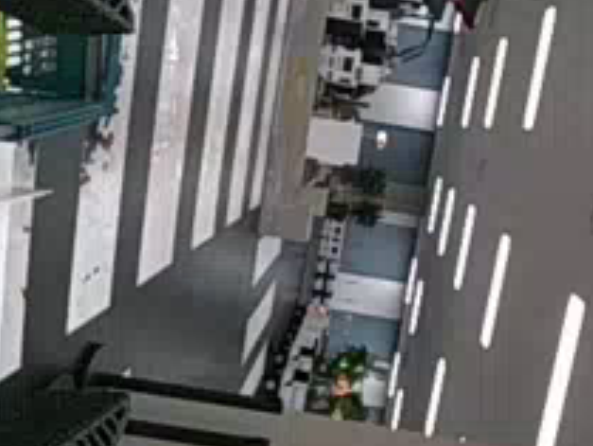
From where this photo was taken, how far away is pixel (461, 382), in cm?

740.0 cm

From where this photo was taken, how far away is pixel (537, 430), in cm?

451.3 cm

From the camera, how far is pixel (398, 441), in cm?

303.3 cm

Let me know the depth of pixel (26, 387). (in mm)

2401 mm

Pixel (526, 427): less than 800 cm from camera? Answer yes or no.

Yes

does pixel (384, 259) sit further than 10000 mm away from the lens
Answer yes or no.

Yes

